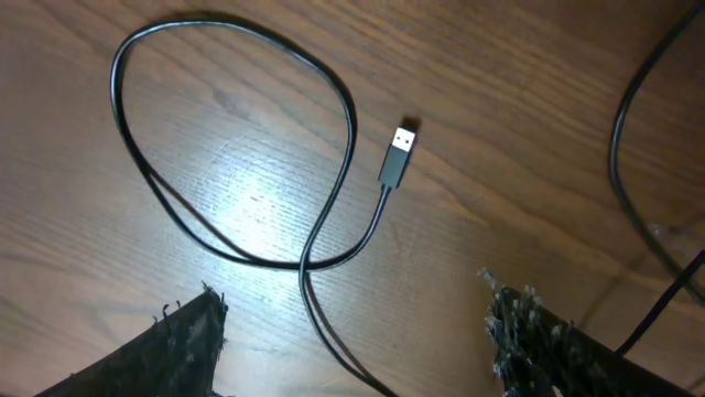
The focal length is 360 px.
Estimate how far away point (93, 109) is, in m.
0.243
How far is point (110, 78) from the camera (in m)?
0.234
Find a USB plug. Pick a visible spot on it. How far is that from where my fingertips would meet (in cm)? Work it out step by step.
Where the fingertips would meet: pixel (348, 328), depth: about 9.5 cm
USB plug: pixel (398, 156), depth: about 22.9 cm
Forward = object depth - fingertip depth = 22.9 - 9.5 = 13.4 cm
Right of the fingertips: about 3.2 cm
Down from the fingertips: about -6.1 cm
Straight-line distance = sqrt(forward^2 + right^2 + down^2) = sqrt(13.4^2 + 3.2^2 + (-6.1)^2) = 15.1 cm
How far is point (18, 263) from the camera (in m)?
0.297
